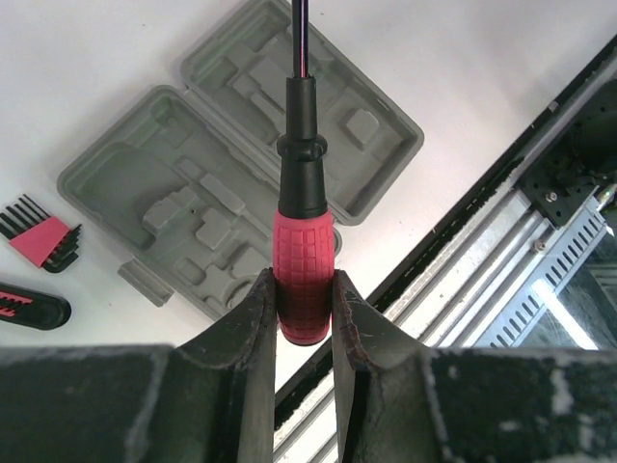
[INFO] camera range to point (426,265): 14.5in
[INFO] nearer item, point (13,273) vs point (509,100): point (13,273)
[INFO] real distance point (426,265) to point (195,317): 8.7in
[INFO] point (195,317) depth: 12.2in
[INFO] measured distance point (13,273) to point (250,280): 7.0in
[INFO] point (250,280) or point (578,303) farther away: point (578,303)
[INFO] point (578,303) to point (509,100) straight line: 9.2in
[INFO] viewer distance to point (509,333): 14.9in
